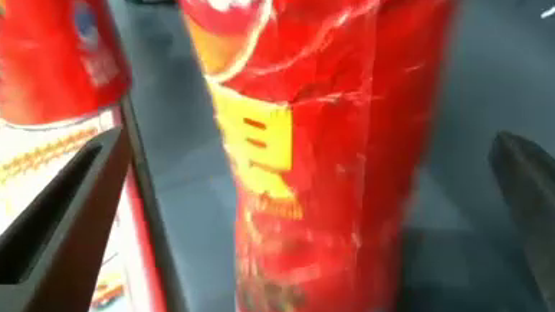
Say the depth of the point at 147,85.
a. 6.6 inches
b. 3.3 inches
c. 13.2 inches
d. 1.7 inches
c
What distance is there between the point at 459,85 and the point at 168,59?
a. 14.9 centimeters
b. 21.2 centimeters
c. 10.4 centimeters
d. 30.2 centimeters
b
